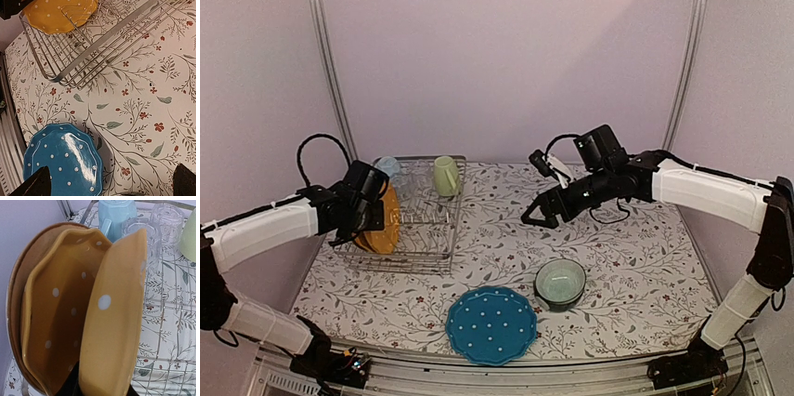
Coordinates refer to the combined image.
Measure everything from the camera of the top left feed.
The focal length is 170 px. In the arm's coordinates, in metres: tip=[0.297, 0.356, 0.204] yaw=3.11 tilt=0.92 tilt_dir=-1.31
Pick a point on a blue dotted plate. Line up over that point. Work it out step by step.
Blue dotted plate: at (63, 164)
Going straight down, the gripper lands at: (152, 164)
Gap right in the picture ≈ -0.171 m
Gap up in the picture ≈ 0.001 m
Picture right, in the arm's axes = (cos(yaw), sin(yaw)) = (cos(3.11), sin(3.11)) = (-1.000, 0.032)
Picture up, in the arm's axes = (-sin(yaw), cos(yaw)) = (-0.032, -1.000)
Move = gap right · picture right + gap up · picture up = -0.171 · (-1.000, 0.032) + 0.001 · (-0.032, -1.000) = (0.171, -0.006) m
New position = tip + move = (0.297, 0.356) + (0.171, -0.006) = (0.468, 0.350) m
Distance to move = √(0.171² + (-0.006)²) = 0.171 m
Lined up already (within 0.02 m)? 0.171 ≥ 0.02, so no
